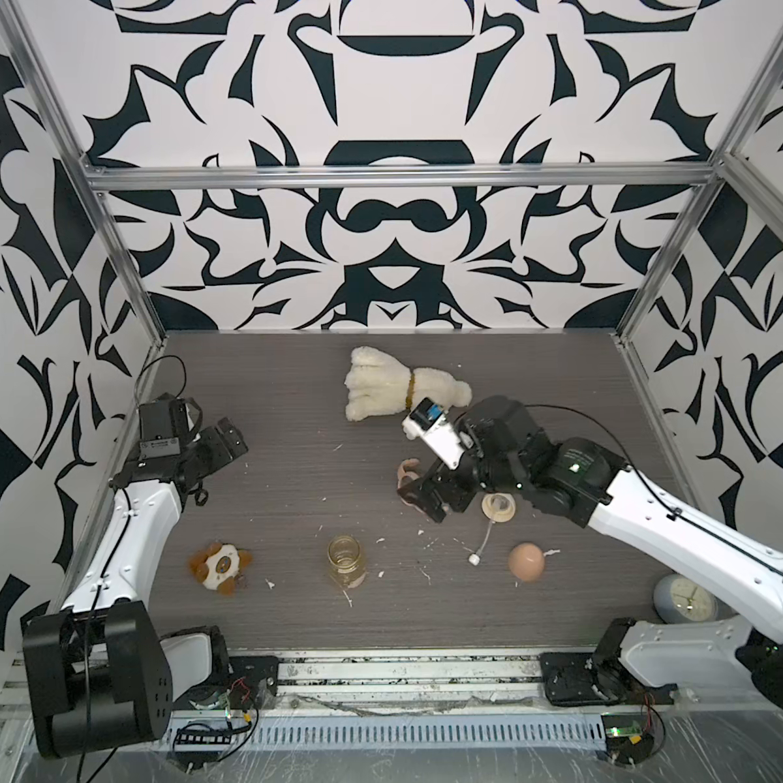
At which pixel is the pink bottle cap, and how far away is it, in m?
(526, 562), 0.841 m
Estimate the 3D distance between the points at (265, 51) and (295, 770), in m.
1.078
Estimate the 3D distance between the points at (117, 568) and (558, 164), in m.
0.969
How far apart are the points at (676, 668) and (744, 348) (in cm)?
58.8
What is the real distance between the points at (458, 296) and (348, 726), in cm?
88.8
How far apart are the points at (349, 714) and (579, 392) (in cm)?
78.9
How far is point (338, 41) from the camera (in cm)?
78.5
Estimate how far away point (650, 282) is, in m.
1.138
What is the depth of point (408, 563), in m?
0.880
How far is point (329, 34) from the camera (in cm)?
77.4
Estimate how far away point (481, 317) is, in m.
1.245
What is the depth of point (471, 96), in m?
0.855
